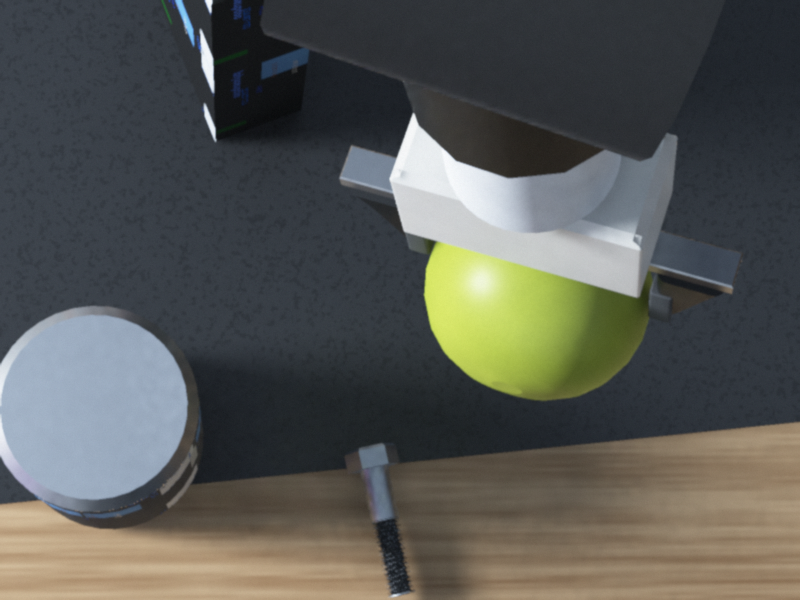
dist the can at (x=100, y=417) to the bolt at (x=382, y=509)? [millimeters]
approx. 146 mm

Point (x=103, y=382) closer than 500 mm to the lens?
no

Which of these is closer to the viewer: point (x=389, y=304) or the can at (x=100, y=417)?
the can at (x=100, y=417)

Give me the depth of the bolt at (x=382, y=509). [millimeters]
approx. 780 mm

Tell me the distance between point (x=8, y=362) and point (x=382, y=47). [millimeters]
approx. 332 mm

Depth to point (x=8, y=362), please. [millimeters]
approx. 685 mm

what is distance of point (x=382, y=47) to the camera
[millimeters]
approx. 391 mm

